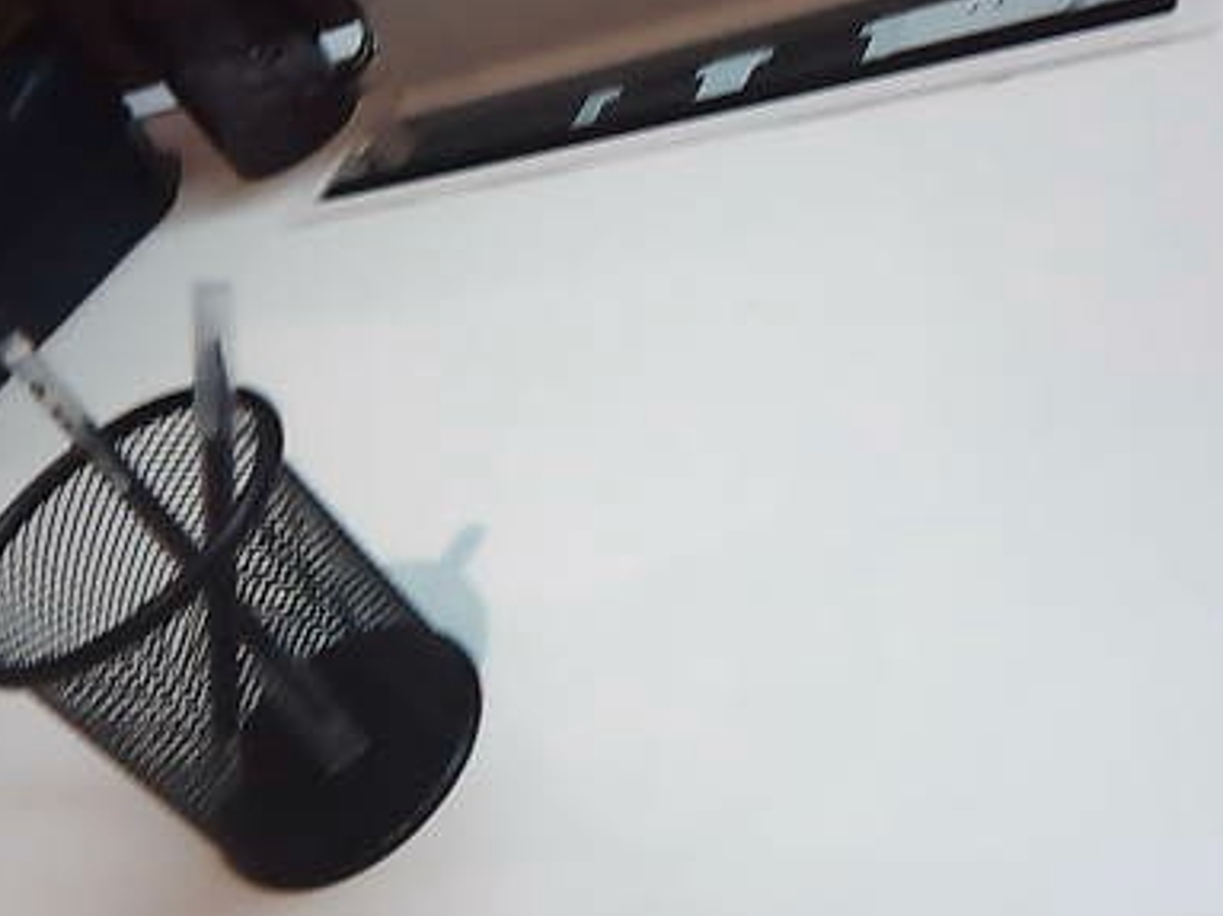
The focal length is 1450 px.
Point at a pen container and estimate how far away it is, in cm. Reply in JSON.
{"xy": [142, 614], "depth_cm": 29.8}
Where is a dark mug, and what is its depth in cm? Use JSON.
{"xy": [234, 11], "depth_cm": 67.2}
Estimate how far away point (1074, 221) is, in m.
0.399
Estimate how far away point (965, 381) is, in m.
0.375
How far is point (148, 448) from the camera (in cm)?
36.5
